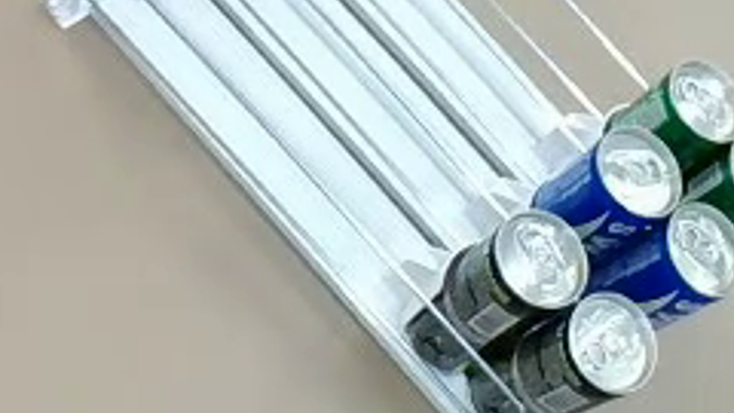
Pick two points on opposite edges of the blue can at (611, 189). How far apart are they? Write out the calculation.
Actual size ≈ 5.0 cm
Opposite edges: (584, 155), (645, 231)
Size in pixels = √((645 − 584)² + (231 − 155)²) = 97 px
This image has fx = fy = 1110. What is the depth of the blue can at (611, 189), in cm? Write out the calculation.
Depth = focal length × actual size / size in pixels = 1110 × 5.0 / 97 = 57.2 cm
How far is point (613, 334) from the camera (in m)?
0.529
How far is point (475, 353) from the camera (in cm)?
57.8
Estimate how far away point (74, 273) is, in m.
0.589
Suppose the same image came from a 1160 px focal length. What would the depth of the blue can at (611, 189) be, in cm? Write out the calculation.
Depth = focal length × actual size / size in pixels = 1160 × 5.0 / 97 = 59.8 cm
